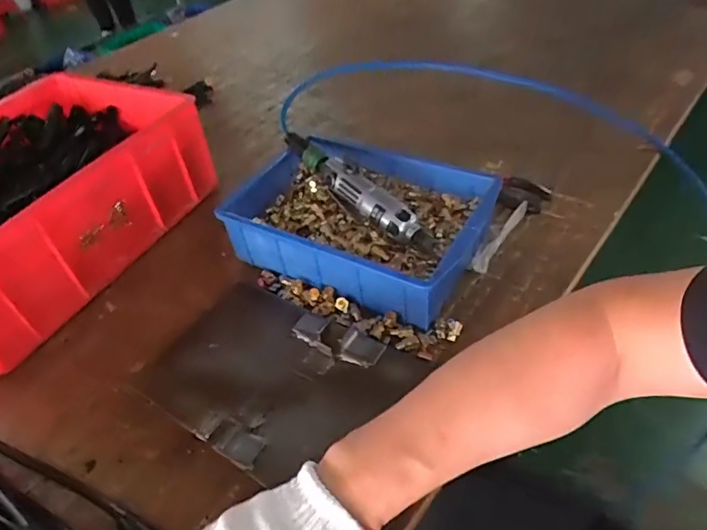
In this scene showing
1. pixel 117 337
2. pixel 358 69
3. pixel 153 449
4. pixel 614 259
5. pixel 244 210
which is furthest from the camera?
pixel 614 259

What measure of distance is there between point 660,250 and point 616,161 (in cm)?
72.1

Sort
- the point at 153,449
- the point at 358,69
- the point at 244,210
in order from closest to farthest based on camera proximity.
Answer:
1. the point at 153,449
2. the point at 244,210
3. the point at 358,69

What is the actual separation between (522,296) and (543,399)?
0.224m

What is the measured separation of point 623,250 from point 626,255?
0.101 feet

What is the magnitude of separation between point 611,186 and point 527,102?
20.5 cm

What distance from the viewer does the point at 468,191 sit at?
2.001ft

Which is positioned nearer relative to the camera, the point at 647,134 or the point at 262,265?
the point at 262,265

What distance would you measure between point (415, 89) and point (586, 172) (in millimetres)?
296

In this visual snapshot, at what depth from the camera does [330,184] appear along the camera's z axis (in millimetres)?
631

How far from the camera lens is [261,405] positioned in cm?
49.1

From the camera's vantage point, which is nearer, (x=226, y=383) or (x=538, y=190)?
(x=226, y=383)

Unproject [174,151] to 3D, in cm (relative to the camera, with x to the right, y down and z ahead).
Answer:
(-24.5, -15.5, 69.7)

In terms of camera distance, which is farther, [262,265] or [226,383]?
[262,265]

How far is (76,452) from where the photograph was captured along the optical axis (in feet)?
1.594

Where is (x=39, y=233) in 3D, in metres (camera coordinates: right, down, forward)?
(-0.339, -0.034, 0.550)

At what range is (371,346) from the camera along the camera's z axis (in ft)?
1.718

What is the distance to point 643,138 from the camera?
28.31 inches

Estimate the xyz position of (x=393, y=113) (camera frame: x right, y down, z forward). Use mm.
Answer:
(70, -266, 894)

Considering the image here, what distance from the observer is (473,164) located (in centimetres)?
87.5

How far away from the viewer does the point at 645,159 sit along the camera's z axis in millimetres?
755

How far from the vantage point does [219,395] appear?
0.503 metres

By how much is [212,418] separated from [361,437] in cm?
17.7
